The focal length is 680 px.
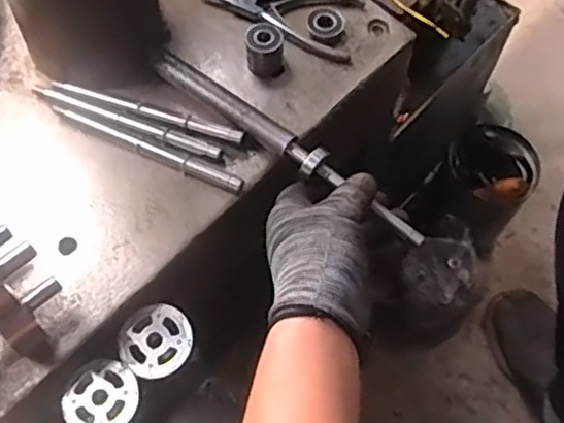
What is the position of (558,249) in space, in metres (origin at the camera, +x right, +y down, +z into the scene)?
(0.245, 0.033, 0.601)

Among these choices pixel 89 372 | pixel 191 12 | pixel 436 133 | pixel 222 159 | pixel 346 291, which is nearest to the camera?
pixel 346 291

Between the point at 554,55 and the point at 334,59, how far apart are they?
749 millimetres

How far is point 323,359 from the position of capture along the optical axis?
39.3 centimetres

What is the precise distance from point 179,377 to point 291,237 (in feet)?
1.137

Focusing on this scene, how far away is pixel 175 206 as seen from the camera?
0.514 meters

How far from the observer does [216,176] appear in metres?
0.520

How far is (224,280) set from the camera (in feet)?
2.444

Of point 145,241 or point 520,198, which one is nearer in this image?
point 145,241

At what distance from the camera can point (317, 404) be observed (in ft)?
1.229

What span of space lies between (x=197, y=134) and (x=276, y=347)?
0.661ft

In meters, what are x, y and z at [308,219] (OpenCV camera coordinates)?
(0.018, 0.005, 0.455)

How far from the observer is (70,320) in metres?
0.473

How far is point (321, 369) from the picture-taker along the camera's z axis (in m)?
0.389

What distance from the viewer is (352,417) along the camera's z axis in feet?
1.294

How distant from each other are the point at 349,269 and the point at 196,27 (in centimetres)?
28.6

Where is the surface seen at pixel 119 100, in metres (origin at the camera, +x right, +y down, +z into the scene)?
(-0.130, -0.088, 0.545)

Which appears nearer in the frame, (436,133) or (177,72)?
(177,72)

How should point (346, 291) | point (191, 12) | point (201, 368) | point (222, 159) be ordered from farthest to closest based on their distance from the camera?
point (201, 368), point (191, 12), point (222, 159), point (346, 291)

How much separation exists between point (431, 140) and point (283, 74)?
499 millimetres

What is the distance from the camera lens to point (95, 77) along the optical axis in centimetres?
54.2

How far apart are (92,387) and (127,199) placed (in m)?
0.138

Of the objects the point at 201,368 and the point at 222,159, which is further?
the point at 201,368
